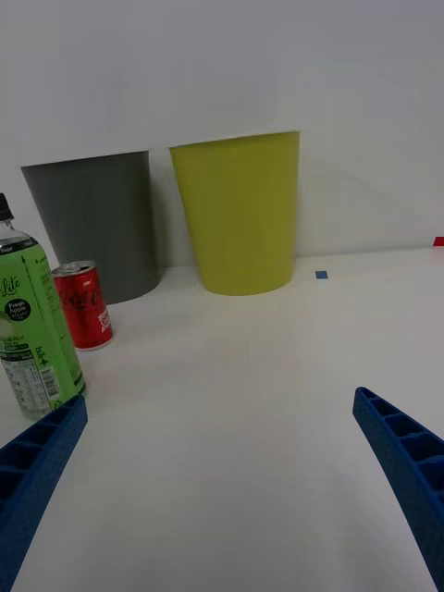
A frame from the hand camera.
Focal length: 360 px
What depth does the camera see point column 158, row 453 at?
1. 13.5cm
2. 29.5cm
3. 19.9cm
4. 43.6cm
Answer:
2
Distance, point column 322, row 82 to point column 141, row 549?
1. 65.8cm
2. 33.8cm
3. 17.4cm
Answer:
1
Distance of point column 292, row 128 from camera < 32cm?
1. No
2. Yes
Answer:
1
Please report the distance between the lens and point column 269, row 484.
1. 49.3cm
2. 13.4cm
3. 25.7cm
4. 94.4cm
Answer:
3
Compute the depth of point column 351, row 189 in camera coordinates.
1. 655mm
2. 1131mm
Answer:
1
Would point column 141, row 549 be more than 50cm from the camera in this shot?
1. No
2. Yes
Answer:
1
